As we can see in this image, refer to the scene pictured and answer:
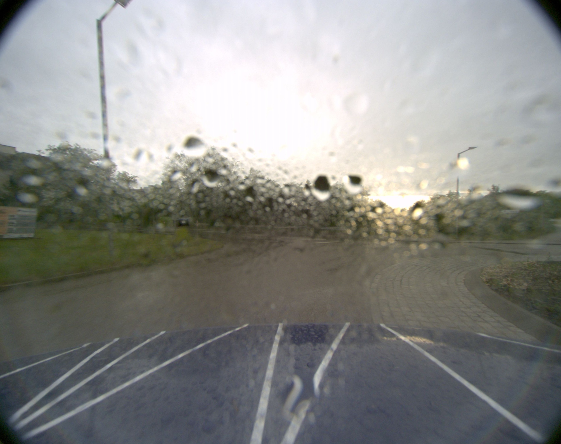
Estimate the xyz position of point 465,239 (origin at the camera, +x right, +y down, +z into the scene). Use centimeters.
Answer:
(1822, 152, 1958)

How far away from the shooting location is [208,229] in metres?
31.0

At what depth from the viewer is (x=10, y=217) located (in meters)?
11.0

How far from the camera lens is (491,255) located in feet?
33.7

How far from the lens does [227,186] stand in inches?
1392

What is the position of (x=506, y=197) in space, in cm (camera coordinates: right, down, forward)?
(3631, -433, 3185)

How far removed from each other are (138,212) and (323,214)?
32474 millimetres

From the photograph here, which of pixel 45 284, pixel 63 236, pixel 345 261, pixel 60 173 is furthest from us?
pixel 60 173

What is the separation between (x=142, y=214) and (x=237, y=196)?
17916 mm

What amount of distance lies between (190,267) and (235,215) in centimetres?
2979

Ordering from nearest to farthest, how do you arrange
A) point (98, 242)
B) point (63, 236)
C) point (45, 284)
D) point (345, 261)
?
point (45, 284)
point (345, 261)
point (98, 242)
point (63, 236)

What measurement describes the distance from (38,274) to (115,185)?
44.0 meters

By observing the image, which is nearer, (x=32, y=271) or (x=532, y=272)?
(x=32, y=271)

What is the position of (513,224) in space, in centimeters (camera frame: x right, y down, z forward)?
(2735, 5, 2327)

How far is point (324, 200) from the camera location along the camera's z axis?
25732 mm

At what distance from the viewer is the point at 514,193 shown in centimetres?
3064

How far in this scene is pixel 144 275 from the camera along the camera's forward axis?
250 inches

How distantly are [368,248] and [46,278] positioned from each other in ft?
47.5

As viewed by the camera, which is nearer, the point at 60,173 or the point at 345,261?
the point at 345,261

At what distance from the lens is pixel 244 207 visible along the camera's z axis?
34.2 m

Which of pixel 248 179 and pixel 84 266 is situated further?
pixel 248 179

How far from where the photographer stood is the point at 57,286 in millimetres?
5103

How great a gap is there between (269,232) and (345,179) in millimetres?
14271
